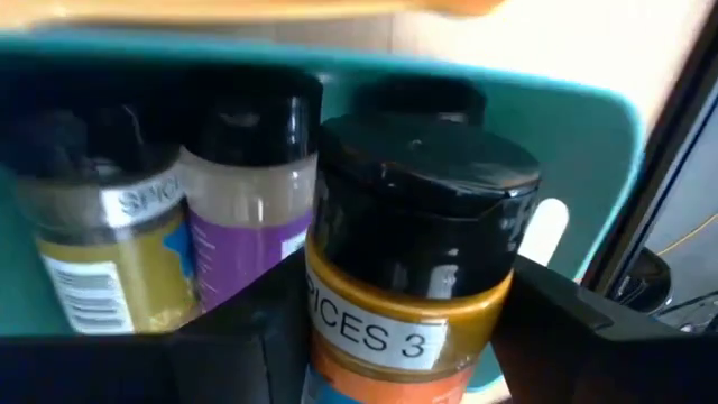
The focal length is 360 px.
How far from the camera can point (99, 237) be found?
0.105 metres

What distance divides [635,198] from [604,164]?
0.184 metres

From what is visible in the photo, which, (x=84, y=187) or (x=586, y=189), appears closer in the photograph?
(x=84, y=187)

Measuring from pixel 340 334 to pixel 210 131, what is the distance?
6.8cm

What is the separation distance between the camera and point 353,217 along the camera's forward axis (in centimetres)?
6.4

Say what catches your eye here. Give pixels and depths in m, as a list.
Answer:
- orange label (387, 385): 0.073 m

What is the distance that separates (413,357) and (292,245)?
0.064 meters

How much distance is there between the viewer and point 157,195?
0.362ft

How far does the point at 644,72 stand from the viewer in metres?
0.213

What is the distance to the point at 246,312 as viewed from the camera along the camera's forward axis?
66mm

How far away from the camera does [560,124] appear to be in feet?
0.418

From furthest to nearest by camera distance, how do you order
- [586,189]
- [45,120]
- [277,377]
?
[586,189] > [45,120] > [277,377]

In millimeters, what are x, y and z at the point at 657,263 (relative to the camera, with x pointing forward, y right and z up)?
(313, 262, -52)

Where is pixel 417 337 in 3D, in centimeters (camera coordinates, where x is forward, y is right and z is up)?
(6.8, 1.1, -2.5)

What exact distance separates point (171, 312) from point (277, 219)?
5.8 cm

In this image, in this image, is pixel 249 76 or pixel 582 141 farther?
pixel 582 141

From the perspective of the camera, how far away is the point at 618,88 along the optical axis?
0.696ft

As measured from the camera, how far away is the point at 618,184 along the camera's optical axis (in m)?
0.128
